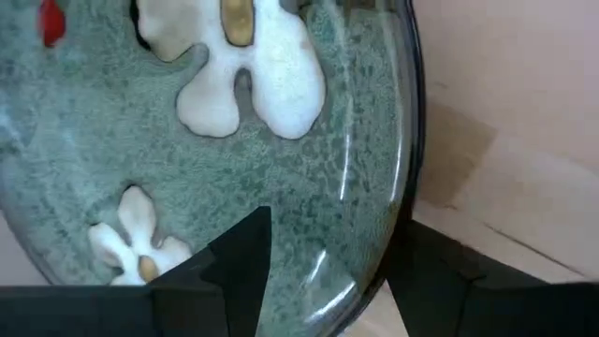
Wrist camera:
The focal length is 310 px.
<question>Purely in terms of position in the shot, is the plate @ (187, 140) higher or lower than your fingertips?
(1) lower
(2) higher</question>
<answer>2</answer>
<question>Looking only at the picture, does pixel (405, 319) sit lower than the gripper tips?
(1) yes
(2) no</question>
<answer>1</answer>
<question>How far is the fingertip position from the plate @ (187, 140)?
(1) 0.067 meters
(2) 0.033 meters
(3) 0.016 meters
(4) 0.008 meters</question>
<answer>1</answer>
